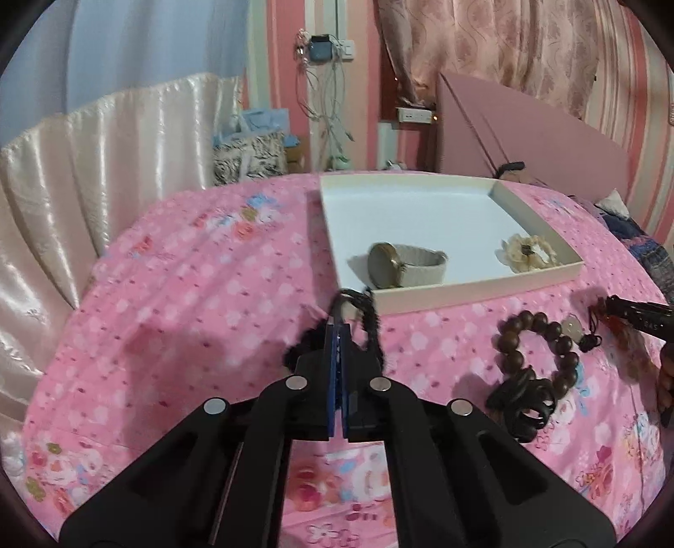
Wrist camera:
[request] I need to know: is pixel <385, 100> nearer the camera than pixel <256, 207> is? Reply YES or NO.
[reply] NO
[request] Guess how far pixel <279, 113> is from the lens. Round it. Tell me briefly.
[reply] Estimated at 88 cm.
[request] Tell me if pixel <136, 417> is nearer to the camera than 30 cm. Reply YES or NO.
[reply] YES
[request] Estimate how far from the lens pixel <421, 307> is. Round it. Tell me briefly.
[reply] 22 cm, roughly.
[request] How far off is pixel <210, 118> from whoever took this picture? Round it. Tell me briefly.
[reply] Maybe 45 cm.
